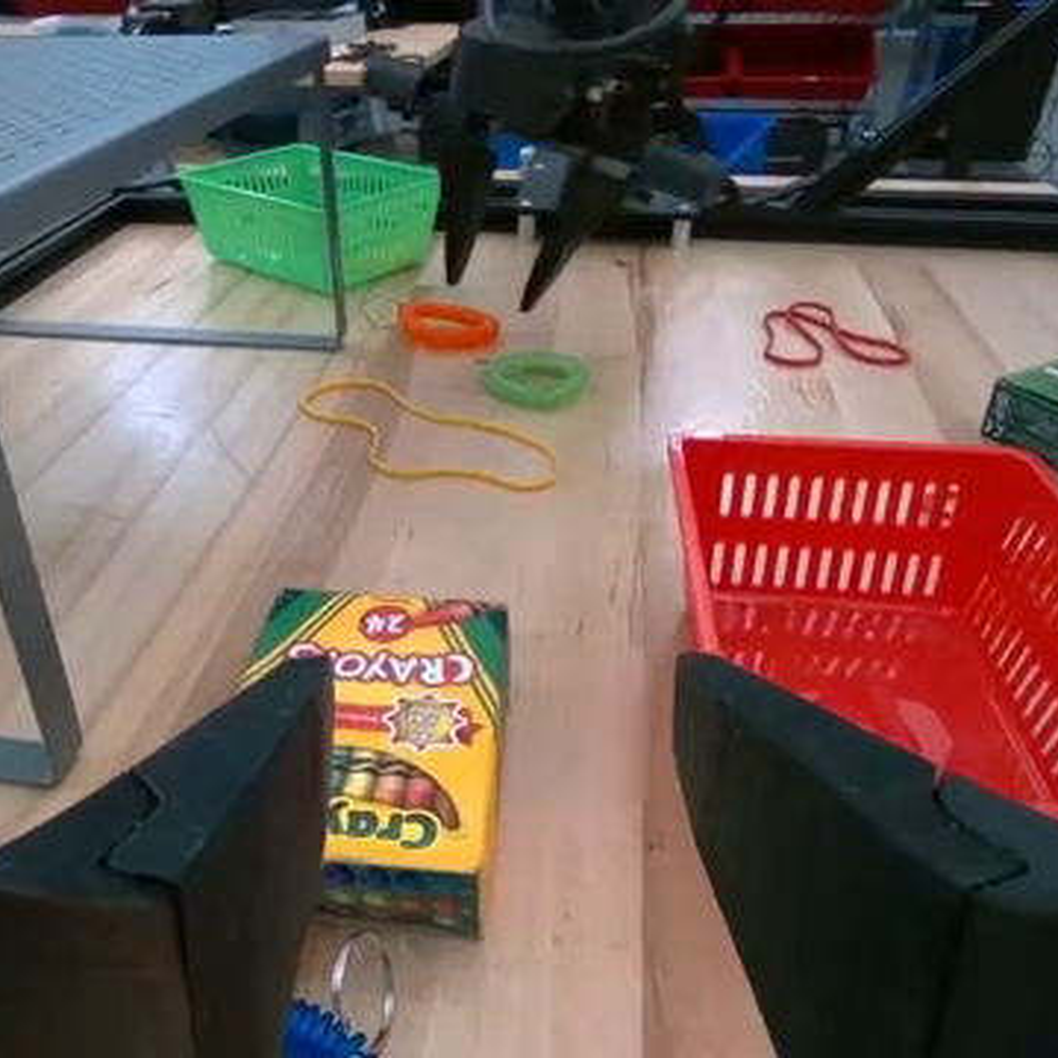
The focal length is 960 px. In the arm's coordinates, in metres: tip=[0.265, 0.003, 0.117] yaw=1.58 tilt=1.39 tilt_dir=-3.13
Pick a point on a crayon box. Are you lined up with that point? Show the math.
Crayon box: at (401, 747)
Going straight down, the gripper lands: below the image
Error right in the image ≈ -0.019 m
Error up in the image ≈ 0.099 m
Image right, in the arm's axes = (cos(yaw), sin(yaw)) = (cos(1.58), sin(1.58)) = (-0.009, 1.000)
Image up, in the arm's axes = (-sin(yaw), cos(yaw)) = (-1.000, -0.009)
Move = error right · image right + error up · image up = -0.019 · (-0.009, 1.000) + 0.099 · (-1.000, -0.009) = (-0.099, -0.020) m
New position = tip + move = (0.265, 0.003) + (-0.099, -0.020) = (0.166, -0.017) m
Distance to move = √((-0.099)² + (-0.020)²) = 0.101 m
Lined up (within 0.02 m)? 0.101 ≥ 0.02, so no
